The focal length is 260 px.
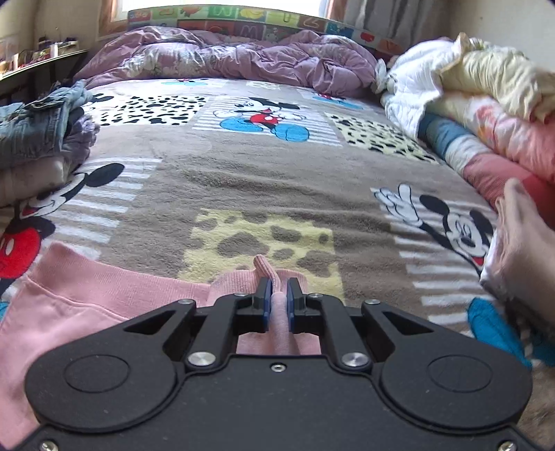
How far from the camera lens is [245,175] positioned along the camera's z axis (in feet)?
1.065

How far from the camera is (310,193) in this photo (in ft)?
1.045

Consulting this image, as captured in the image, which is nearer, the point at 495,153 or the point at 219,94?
the point at 495,153

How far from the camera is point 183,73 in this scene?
96.1 centimetres

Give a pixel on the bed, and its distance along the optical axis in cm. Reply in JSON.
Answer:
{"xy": [277, 180], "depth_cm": 32.8}

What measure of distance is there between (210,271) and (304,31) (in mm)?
1439

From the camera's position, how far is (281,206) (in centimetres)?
29.3

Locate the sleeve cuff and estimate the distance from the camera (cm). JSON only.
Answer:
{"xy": [265, 269], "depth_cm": 19.4}

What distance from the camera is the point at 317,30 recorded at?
1.163 m

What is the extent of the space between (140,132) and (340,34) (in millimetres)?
1349

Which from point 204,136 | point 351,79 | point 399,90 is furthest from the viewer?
point 351,79

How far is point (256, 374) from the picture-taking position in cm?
5.5

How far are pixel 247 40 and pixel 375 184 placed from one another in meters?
1.277

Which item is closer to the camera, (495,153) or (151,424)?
(151,424)

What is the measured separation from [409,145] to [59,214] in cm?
74.4

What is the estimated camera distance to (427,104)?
2.012 ft

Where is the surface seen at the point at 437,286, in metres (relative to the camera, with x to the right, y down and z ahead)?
(0.167, 0.066, 0.228)

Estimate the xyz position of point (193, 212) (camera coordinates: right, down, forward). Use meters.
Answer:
(-0.089, -0.011, 0.259)

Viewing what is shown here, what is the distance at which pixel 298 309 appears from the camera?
3.98 inches
